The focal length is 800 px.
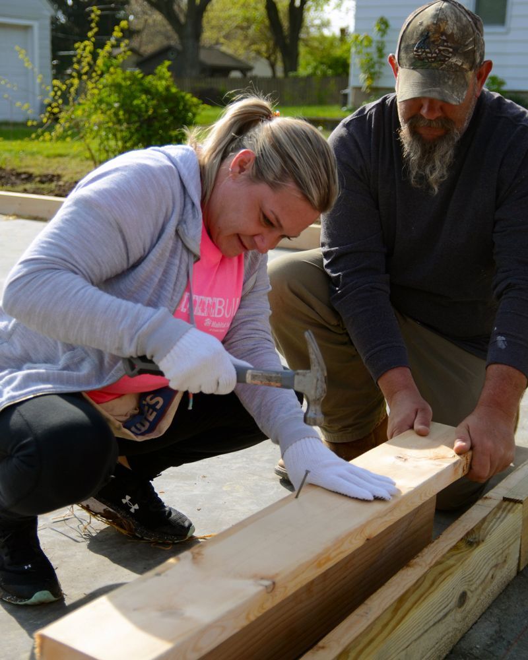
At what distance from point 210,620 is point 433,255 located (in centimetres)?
192

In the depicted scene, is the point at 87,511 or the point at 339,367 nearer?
the point at 87,511

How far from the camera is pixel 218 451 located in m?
2.65

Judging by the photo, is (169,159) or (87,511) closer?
(169,159)

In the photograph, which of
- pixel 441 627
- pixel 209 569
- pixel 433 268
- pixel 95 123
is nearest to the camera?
pixel 209 569

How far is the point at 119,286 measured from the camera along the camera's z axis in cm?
211

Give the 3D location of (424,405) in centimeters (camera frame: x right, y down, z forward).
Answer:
(52, 24, 258)

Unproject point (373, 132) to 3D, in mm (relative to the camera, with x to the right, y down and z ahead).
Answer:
(416, -746, 3023)

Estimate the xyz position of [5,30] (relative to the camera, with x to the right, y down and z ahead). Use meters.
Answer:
(-7.38, -8.55, 22.83)

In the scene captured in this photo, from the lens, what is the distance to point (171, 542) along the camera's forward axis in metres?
2.57

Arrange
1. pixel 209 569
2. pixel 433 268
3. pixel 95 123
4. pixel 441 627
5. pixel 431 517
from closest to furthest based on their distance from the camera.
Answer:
pixel 209 569, pixel 441 627, pixel 431 517, pixel 433 268, pixel 95 123

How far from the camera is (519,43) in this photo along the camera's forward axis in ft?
41.7

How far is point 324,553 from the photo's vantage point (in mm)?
1660

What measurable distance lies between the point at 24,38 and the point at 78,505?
926 inches

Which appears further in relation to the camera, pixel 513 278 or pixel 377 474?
pixel 513 278

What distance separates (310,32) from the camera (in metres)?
47.6

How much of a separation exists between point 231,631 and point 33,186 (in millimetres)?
8679

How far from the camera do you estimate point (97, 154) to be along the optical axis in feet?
35.9

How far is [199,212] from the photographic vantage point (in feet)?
7.02

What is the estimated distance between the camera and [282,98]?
29.5m

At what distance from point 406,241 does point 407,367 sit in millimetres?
550

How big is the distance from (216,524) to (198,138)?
127cm

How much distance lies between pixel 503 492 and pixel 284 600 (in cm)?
91
